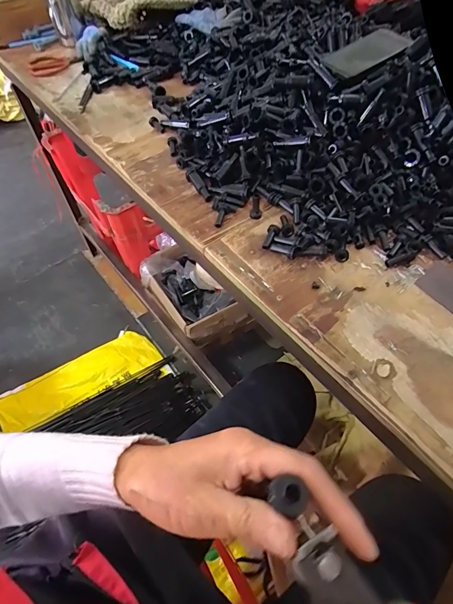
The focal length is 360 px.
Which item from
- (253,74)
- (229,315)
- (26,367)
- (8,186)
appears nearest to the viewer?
(253,74)

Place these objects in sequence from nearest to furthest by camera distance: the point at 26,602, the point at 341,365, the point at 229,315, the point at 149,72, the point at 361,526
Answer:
the point at 361,526, the point at 26,602, the point at 341,365, the point at 149,72, the point at 229,315

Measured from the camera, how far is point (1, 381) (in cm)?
118.4

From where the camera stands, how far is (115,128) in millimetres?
688

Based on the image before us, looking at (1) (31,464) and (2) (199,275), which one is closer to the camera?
(1) (31,464)

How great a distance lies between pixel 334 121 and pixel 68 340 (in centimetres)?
107.0

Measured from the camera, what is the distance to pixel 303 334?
426 millimetres

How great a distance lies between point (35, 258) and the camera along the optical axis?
4.709 ft

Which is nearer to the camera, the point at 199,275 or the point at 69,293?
the point at 199,275

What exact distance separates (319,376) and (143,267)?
78.9cm

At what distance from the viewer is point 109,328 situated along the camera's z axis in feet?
4.122

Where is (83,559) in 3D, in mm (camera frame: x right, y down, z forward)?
(-141, 254, 354)

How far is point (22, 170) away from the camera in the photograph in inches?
69.64

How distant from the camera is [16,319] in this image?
128.8cm

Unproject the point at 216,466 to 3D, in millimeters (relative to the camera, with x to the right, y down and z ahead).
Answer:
(-6, 97, 212)

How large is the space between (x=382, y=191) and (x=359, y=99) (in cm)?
17.3

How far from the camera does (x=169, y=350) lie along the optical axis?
47.38 inches

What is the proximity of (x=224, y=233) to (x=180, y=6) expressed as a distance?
0.702 meters

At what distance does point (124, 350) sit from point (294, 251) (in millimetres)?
878

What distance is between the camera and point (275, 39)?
2.303 ft

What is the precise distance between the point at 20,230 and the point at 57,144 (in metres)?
0.648

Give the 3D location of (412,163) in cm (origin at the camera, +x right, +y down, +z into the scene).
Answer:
(27.9, -20.7, 53.8)
